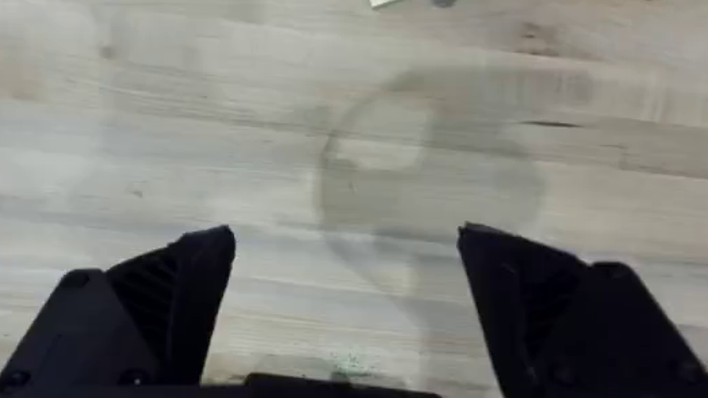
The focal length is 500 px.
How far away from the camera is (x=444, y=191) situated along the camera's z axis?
462 mm

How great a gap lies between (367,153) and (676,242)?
300 mm

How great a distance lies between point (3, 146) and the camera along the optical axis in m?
0.459

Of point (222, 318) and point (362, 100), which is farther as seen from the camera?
point (222, 318)

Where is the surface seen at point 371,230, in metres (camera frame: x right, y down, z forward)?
(0.016, 0.030, 0.469)

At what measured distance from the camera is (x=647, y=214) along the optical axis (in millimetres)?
463

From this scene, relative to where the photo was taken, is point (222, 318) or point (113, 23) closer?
point (113, 23)

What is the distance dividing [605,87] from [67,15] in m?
0.485

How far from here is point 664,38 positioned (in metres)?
0.437

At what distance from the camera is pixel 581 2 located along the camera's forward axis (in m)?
0.433

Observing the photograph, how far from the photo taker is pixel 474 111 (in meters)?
0.449

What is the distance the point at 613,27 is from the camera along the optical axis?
436 millimetres

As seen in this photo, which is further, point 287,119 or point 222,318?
point 222,318

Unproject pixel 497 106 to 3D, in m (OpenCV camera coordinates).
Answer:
(0.128, -0.083, 0.448)

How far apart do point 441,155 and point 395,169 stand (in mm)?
44

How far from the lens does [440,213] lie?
465mm

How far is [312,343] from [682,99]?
1.338 ft

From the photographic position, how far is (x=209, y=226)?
469 mm

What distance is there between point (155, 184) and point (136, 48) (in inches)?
4.91

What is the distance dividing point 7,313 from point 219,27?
354 millimetres

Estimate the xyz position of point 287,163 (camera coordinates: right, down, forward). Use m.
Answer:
(-0.062, -0.033, 0.459)
